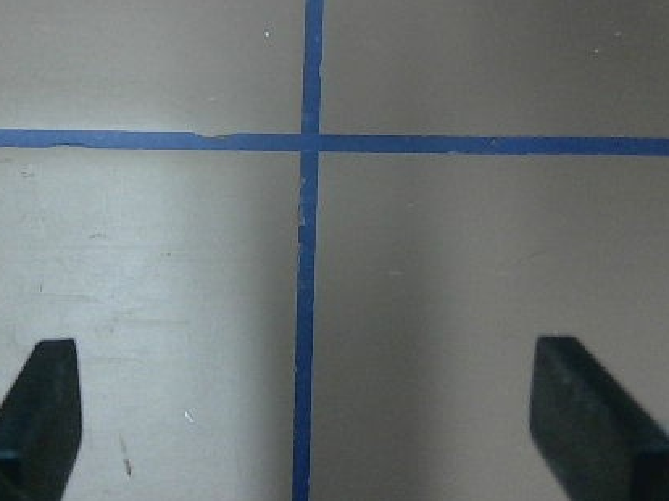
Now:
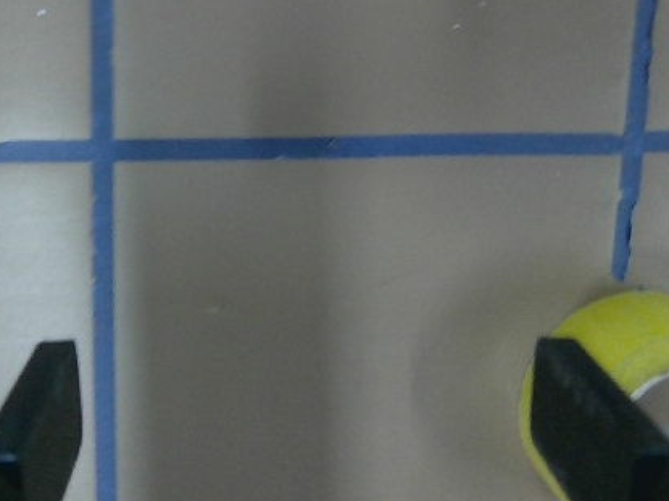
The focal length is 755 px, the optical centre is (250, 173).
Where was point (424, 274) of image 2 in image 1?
[565, 250]
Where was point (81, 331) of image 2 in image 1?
[288, 287]
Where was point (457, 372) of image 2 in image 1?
[589, 333]
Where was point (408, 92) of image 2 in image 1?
[557, 102]
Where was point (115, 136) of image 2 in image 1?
[320, 131]
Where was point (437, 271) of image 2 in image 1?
[576, 248]
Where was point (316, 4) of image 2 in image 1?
[486, 30]
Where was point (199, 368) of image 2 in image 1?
[377, 320]
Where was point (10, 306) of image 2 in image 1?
[231, 265]
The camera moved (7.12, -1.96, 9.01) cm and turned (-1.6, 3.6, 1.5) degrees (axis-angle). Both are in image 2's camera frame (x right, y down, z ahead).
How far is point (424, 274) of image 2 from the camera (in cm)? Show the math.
Same point in image 1: (565, 250)
Lens distortion: small
With the camera's turn undone = (565, 250) rotated by (1.6, -3.6, -1.5) degrees = (512, 220)
Parallax in x = 512 - 424 = 88 px
Pixels from centre = 512 - 250 = 262 px
Depth = (focal length · move right - pixels from centre · move ahead) / parallax = (755 · 7.12 - 262 · 9.01) / 88 = (5375.6 - 2360.62) / 88 = 3014.98 / 88 = 34.3 cm
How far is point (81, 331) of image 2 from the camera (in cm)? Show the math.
Same point in image 1: (288, 287)
Lens distortion: small
With the camera's turn undone = (288, 287) rotated by (1.6, -3.6, -1.5) degrees = (243, 265)
Parallax in x = 243 - 81 = 162 px
Pixels from centre = 243 - 250 = -7 px
Depth = (focal length · move right - pixels from centre · move ahead) / parallax = (755 · 7.12 - (-7) · 9.01) / 162 = (5375.6 - (-63.07)) / 162 = 5438.67 / 162 = 33.6 cm
